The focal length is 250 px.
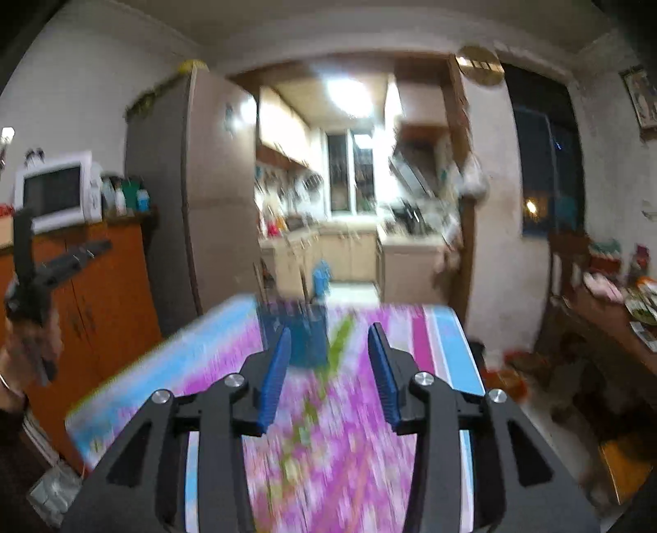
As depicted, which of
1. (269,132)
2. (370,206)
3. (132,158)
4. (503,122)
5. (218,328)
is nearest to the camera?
(218,328)

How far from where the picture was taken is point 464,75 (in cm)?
108.2

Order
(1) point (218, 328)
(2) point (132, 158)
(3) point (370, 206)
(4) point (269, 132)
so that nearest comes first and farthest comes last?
(1) point (218, 328) → (2) point (132, 158) → (4) point (269, 132) → (3) point (370, 206)

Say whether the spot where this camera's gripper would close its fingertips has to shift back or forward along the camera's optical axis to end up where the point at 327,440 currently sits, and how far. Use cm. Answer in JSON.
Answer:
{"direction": "forward", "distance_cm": 19.5}

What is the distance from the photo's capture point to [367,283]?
3386 millimetres

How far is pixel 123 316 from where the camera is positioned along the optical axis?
80.6 cm

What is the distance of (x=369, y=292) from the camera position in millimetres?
3130

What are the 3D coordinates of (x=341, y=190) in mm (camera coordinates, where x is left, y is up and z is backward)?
(-161, 1212, -3659)

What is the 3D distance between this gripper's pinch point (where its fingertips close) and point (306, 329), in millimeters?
345

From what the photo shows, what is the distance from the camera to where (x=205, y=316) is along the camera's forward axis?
1.041 meters

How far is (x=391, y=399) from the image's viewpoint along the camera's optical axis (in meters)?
0.071

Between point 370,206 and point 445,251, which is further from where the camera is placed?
point 370,206

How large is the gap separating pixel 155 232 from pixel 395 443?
1.243m

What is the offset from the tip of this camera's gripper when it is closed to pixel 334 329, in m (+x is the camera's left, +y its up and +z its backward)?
(-0.010, -0.124, -0.557)

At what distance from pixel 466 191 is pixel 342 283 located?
2.378 metres

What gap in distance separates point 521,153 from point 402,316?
58.10 inches

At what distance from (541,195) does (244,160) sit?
196.8cm

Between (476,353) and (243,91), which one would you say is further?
(476,353)

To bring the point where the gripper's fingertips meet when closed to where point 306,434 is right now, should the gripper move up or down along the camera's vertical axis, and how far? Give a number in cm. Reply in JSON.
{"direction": "down", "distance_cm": 22.2}

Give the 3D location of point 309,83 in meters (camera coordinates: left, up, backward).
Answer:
(0.204, 1.878, -1.998)

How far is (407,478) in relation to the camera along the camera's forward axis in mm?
241

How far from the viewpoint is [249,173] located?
1338 millimetres

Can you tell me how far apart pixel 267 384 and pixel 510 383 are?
58.25 inches

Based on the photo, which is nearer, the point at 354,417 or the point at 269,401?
the point at 269,401

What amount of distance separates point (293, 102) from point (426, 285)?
244.4 cm

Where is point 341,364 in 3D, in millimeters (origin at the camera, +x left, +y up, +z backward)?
(-25, -203, -525)

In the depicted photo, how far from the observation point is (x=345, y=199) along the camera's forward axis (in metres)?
3.680
